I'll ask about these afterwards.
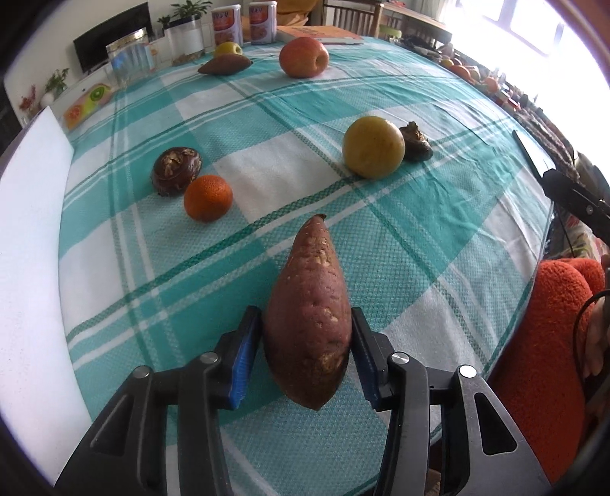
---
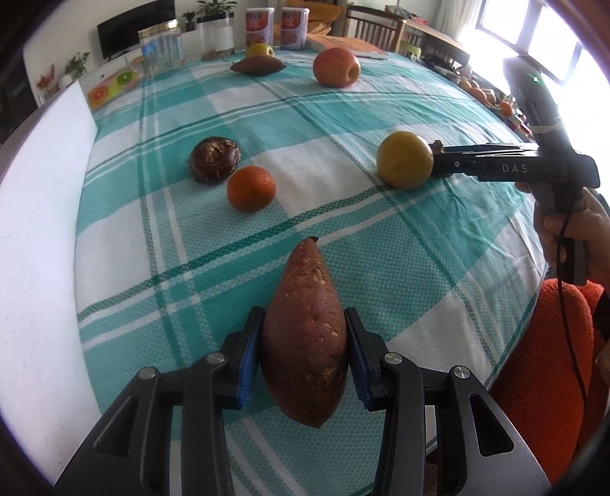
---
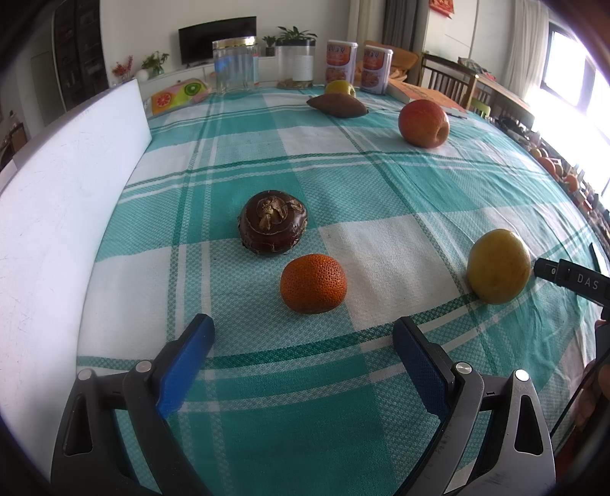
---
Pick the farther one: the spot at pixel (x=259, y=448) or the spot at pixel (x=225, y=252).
the spot at pixel (x=225, y=252)
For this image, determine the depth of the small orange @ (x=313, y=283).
approximately 0.102 m
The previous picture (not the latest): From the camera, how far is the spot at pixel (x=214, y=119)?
approximately 0.217 m
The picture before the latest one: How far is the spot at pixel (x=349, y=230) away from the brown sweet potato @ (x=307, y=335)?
approximately 0.089 m
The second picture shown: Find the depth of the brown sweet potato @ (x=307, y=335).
approximately 0.087 m
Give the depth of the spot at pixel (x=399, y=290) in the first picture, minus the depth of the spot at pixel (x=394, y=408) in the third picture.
0.044 m
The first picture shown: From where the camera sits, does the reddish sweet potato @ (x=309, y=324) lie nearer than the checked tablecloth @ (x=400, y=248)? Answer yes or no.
yes
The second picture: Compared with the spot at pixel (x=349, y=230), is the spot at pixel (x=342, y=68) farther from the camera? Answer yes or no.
yes
